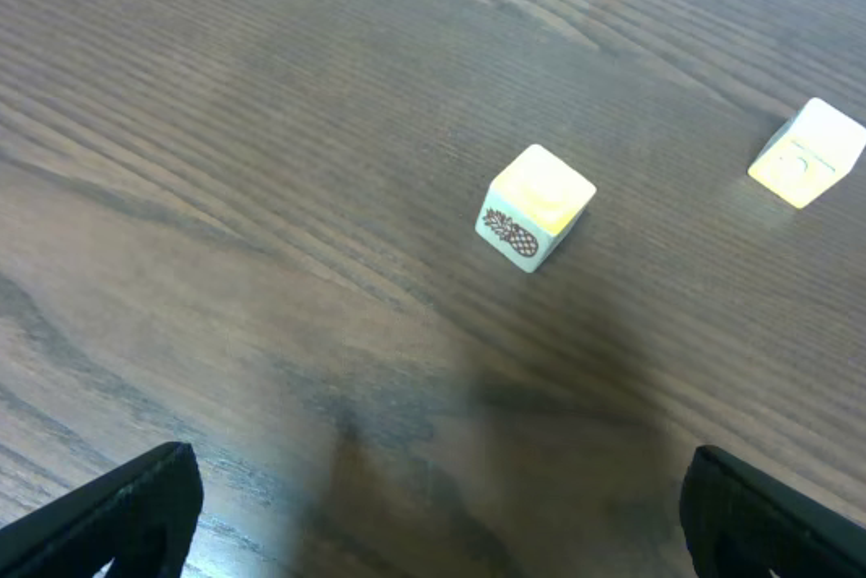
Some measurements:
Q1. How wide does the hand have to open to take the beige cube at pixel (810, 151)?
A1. 1.3 inches

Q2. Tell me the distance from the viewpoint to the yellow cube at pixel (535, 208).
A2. 7.1 inches

